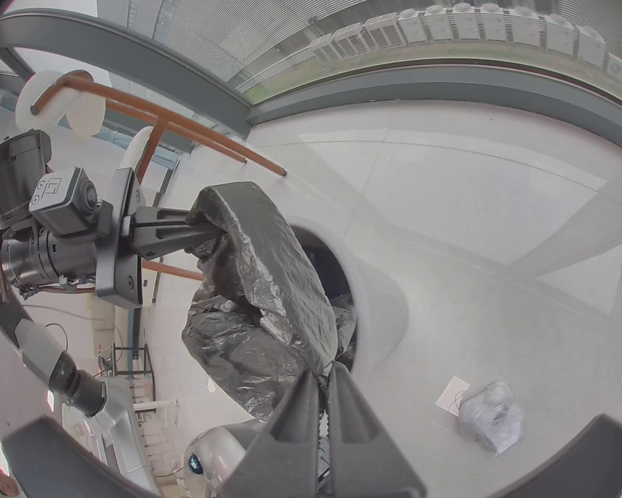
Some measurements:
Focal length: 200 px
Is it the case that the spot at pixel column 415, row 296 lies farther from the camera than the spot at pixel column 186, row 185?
No
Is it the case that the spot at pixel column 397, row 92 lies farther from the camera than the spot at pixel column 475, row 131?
Yes
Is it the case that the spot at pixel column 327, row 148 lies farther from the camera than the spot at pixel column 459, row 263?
Yes
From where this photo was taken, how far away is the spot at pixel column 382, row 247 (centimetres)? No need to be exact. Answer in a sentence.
Its depth is about 38 cm.
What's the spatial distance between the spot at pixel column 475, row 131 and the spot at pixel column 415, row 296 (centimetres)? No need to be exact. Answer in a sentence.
My estimate is 34 cm.
